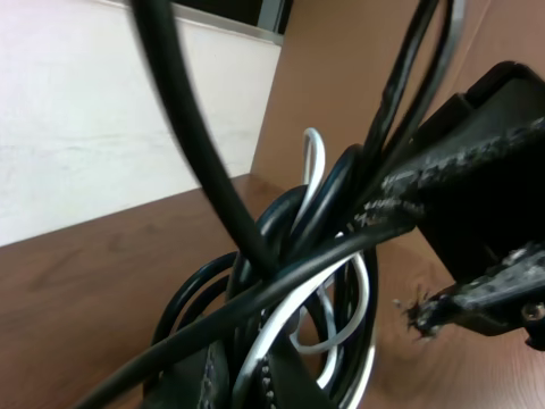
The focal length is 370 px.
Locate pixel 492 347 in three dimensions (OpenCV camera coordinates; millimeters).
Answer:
(379, 247, 671)

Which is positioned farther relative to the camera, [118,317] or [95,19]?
[95,19]

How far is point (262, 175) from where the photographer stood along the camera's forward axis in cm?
108.2

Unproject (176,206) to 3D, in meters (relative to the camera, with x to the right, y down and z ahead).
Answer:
(-0.209, 0.004, 0.784)

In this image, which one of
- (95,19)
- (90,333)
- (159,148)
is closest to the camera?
(90,333)

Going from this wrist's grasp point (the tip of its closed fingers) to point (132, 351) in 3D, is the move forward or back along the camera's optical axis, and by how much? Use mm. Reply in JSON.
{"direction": "forward", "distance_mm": 333}

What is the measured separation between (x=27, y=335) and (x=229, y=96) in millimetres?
634

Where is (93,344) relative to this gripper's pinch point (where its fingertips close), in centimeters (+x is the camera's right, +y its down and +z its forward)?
(-20.2, 13.2, 32.2)

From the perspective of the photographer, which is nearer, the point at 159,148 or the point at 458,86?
the point at 159,148

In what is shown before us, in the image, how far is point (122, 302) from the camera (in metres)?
0.489

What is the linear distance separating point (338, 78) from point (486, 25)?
0.302 meters

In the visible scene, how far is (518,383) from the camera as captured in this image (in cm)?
60.2

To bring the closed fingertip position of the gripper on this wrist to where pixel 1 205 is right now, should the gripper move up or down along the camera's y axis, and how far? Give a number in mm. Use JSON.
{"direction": "up", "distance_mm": 33}

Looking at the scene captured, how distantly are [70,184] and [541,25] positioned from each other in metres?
0.872

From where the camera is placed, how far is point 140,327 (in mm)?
462

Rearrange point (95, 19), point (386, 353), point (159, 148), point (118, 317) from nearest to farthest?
1. point (118, 317)
2. point (95, 19)
3. point (386, 353)
4. point (159, 148)

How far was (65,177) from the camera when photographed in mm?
555

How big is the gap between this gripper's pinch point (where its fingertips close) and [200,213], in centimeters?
70.6

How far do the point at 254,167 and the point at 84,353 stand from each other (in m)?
0.758

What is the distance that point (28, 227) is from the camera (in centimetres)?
53.4

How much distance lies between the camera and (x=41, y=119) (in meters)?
0.484

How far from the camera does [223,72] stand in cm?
79.2

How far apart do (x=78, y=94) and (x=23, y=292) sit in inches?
11.32

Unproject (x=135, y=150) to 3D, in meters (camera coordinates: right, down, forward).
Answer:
(-0.254, -0.100, 0.663)

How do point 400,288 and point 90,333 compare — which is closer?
point 90,333

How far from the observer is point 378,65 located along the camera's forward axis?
853 millimetres

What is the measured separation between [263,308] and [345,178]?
0.040m
